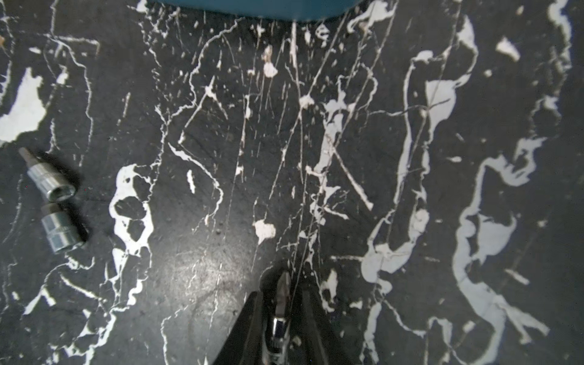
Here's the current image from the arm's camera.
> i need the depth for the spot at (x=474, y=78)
Its depth is about 3.7 inches.
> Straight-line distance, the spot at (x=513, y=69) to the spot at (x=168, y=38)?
The distance is about 6.5 inches.
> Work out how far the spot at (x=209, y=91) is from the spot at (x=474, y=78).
~5.0 inches
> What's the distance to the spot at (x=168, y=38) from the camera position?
Roughly 4.2 inches from the viewpoint.
